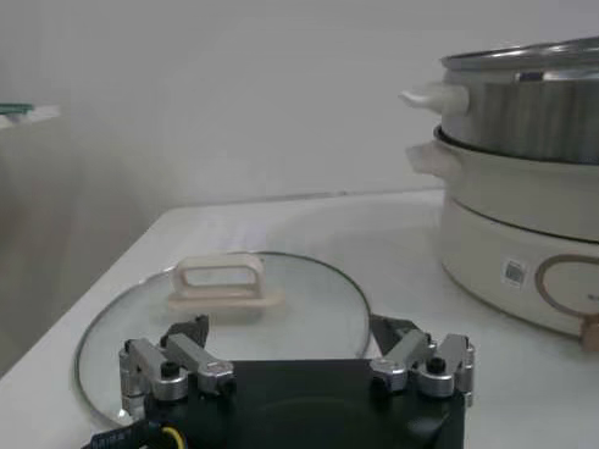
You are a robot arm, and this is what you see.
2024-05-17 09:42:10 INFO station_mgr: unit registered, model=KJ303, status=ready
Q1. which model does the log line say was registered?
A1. KJ303

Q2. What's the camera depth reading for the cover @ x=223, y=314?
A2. 410 millimeters

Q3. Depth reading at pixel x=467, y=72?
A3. 335 millimeters

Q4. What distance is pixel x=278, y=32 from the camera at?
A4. 630 millimeters

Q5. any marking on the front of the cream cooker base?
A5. Yes, there's a small square label that looks like a QR code.

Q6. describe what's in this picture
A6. A wrist or gripper camera view of a white surface with a clear round lid lying on it and a stacked cream and steel cooker on the right, with the gripper's jaws in the foreground.

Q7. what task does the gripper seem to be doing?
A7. Probably going for the lid's handle.

